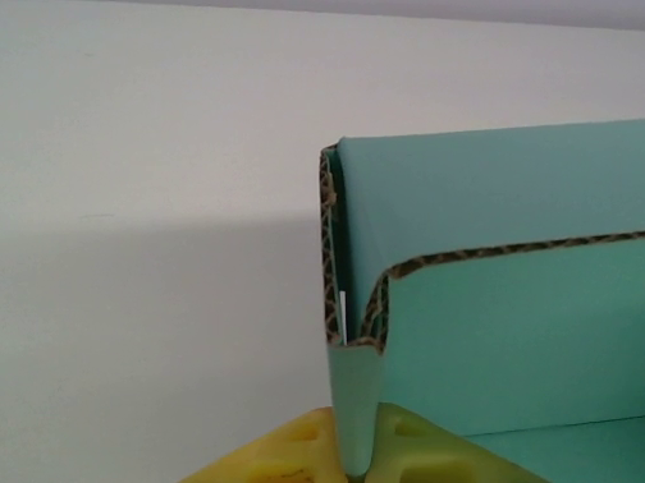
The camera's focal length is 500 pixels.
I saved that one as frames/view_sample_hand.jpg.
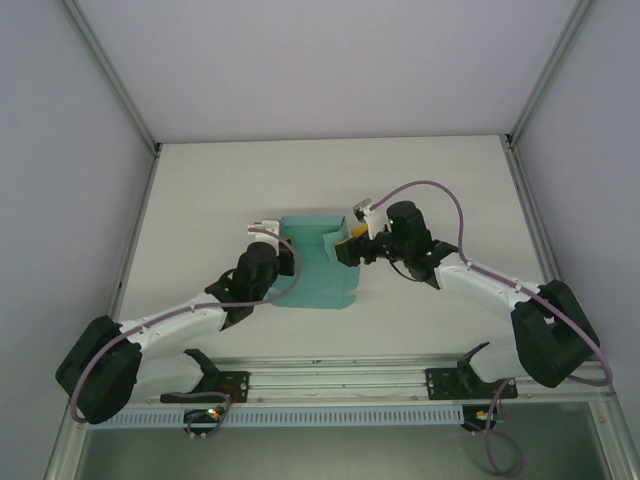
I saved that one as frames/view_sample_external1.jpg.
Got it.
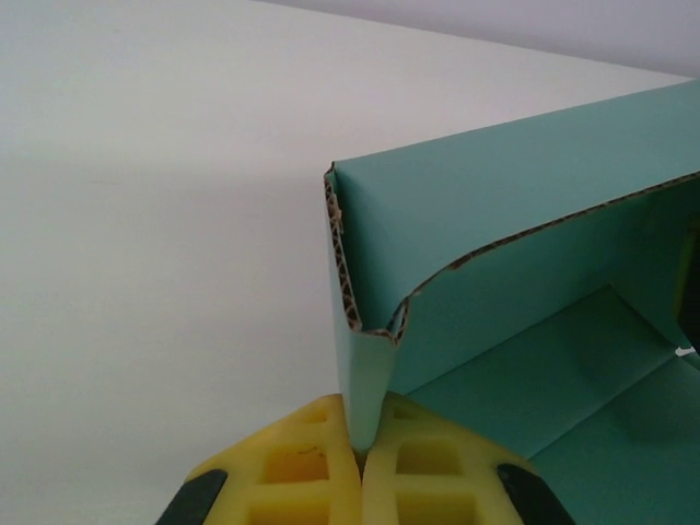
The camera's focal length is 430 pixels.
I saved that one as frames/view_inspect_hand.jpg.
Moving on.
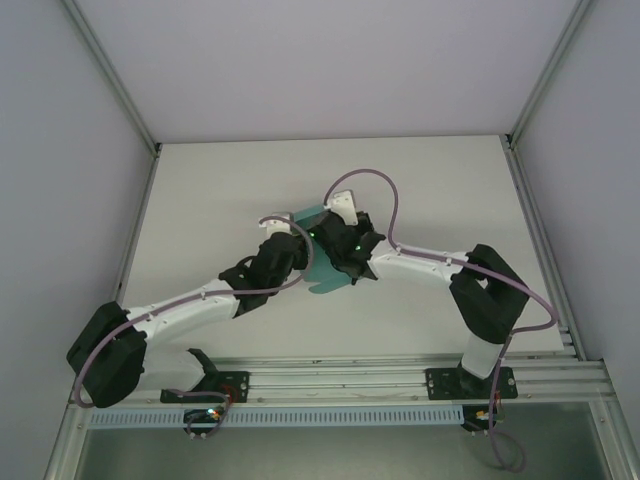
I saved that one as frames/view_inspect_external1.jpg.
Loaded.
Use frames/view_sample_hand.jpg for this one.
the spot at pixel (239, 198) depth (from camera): 32 cm
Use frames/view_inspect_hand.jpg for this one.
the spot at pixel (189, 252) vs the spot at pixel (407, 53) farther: The spot at pixel (407, 53)
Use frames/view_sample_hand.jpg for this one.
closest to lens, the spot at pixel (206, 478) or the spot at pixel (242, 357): The spot at pixel (206, 478)
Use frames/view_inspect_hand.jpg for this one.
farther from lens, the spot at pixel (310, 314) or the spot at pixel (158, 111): The spot at pixel (158, 111)
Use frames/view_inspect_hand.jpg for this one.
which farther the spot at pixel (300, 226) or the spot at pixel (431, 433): The spot at pixel (300, 226)
